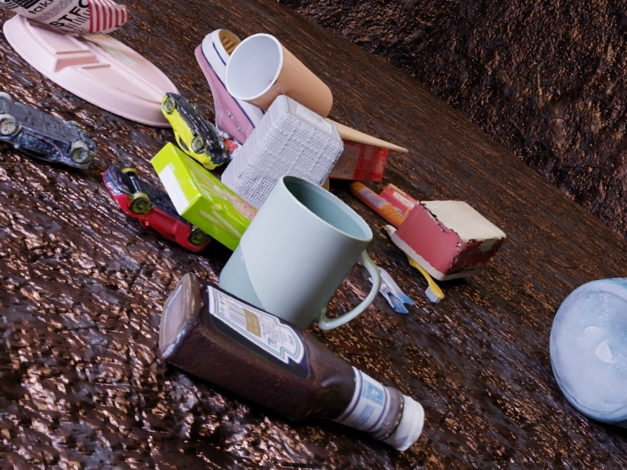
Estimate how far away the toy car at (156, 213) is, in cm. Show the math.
Opposite edges: (105, 172), (204, 249)
Real size across the line of sight ≈ 10.3 cm
Apparent size = √((204 - 105)² + (249 - 172)²) = 125 px
Focal length ≈ 810 px
Distance from the camera = focal length × real size / apparent size = 810 × 10.3 / 125 = 66.7 cm
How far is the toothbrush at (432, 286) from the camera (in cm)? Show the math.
Opposite edges: (383, 227), (440, 300)
Real size across the line of sight ≈ 11.4 cm
Apparent size = √((440 - 383)² + (300 - 227)²) = 93 px
Distance from the camera = focal length × real size / apparent size = 810 × 11.4 / 93 = 99.3 cm
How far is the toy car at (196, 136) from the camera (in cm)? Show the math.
Opposite edges: (162, 99), (224, 164)
Real size across the line of sight ≈ 10.1 cm
Apparent size = √((224 - 162)² + (164 - 99)²) = 90 px
Distance from the camera = focal length × real size / apparent size = 810 × 10.1 / 90 = 90.9 cm
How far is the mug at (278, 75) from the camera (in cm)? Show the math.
Opposite edges: (242, 40), (325, 117)
Real size across the line of sight ≈ 12.9 cm
Apparent size = √((325 - 242)² + (117 - 40)²) = 113 px
Distance from the camera = focal length × real size / apparent size = 810 × 12.9 / 113 = 92.5 cm
